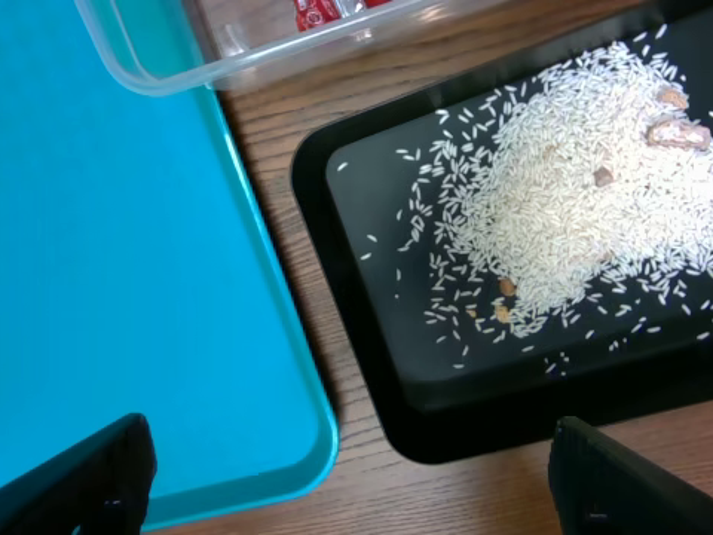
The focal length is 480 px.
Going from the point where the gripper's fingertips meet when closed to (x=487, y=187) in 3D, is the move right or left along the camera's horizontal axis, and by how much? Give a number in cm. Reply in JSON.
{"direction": "right", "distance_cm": 7.2}

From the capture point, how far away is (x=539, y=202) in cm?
25.7

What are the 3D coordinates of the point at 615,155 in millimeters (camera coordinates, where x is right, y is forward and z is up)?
(133, 247, 57)

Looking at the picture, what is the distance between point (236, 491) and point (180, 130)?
9.17 inches

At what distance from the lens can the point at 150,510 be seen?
13.15 inches

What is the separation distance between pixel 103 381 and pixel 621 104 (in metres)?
0.348

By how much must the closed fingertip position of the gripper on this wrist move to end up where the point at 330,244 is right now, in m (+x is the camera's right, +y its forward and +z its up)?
(-0.013, 0.181, 0.048)

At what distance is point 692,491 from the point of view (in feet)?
0.214

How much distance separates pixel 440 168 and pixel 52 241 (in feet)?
0.790

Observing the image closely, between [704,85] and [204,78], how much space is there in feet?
0.776

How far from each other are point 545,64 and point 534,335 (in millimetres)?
145

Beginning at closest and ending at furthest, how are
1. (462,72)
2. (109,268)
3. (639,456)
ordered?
(639,456) < (462,72) < (109,268)

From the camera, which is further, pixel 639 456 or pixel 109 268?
pixel 109 268

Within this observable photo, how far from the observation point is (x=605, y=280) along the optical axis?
265 mm

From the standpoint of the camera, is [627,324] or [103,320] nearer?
[627,324]

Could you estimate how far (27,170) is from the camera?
11.31 inches

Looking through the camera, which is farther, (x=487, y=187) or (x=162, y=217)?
(x=162, y=217)

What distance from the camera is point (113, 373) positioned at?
314mm

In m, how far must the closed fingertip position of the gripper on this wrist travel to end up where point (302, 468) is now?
0.238

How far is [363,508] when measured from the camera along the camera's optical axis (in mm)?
318

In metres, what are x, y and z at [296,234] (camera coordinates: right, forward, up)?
(-0.035, 0.281, 0.020)

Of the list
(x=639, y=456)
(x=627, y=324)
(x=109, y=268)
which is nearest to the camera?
(x=639, y=456)

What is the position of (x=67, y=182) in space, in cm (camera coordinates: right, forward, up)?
(-17.4, 28.6, 5.2)

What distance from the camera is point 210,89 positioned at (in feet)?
0.833

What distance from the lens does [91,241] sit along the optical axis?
294 mm

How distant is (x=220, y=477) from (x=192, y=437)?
0.034 metres

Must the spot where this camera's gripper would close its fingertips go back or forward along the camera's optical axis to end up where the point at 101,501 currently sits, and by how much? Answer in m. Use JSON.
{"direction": "back", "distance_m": 0.018}
